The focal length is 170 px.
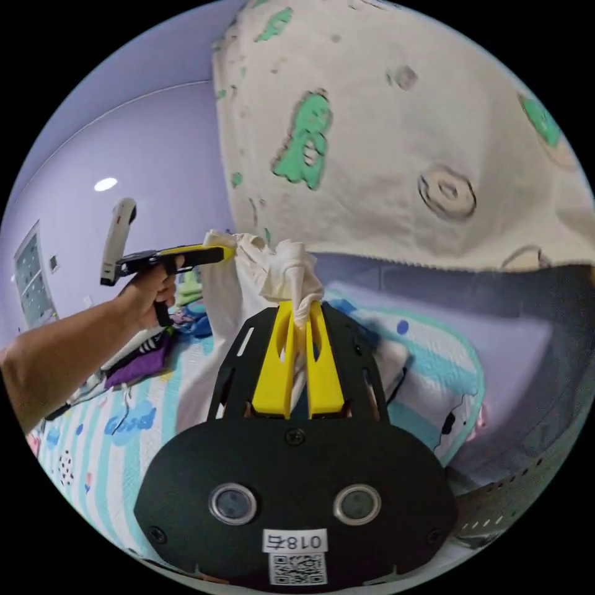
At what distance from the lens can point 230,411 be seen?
5.5cm

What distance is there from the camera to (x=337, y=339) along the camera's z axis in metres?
0.086

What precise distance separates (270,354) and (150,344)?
0.590 meters

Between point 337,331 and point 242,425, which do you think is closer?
point 242,425

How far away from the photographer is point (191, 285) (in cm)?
52.8

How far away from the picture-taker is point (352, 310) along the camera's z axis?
0.473m

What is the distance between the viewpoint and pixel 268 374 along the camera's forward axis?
2.75 inches

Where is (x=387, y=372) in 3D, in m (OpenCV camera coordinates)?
(0.144, 0.113, 0.250)

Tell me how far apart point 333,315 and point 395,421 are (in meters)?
0.235

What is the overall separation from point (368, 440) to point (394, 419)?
246 mm

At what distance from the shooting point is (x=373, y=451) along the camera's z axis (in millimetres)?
39

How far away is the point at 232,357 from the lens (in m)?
0.076

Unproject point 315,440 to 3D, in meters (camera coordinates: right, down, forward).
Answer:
(0.005, 0.042, 0.043)

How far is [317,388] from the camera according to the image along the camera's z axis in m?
0.065

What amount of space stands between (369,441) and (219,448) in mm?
46

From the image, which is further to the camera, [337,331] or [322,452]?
[337,331]

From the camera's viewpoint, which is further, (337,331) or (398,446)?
(337,331)

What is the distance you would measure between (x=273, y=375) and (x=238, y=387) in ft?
0.050

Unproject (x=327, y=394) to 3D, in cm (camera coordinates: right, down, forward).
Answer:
(1.1, 3.6, 6.3)

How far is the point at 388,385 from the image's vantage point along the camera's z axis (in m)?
0.241
